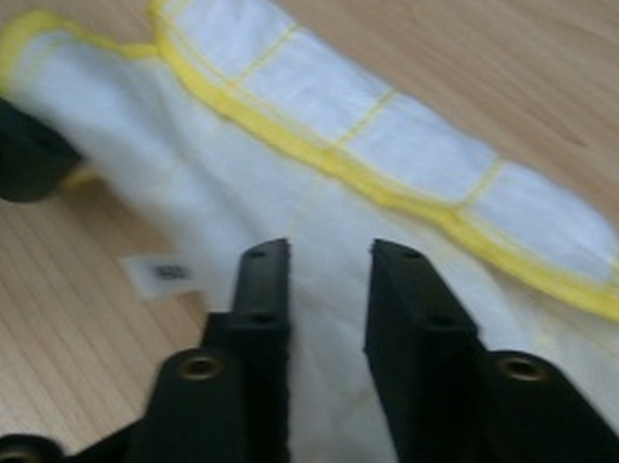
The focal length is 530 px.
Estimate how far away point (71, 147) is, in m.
0.13
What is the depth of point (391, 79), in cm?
22.1
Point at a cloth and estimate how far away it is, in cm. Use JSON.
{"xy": [244, 135], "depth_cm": 18.7}
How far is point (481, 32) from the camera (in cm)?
24.0
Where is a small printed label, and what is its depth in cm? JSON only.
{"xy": [162, 274], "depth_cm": 17.1}
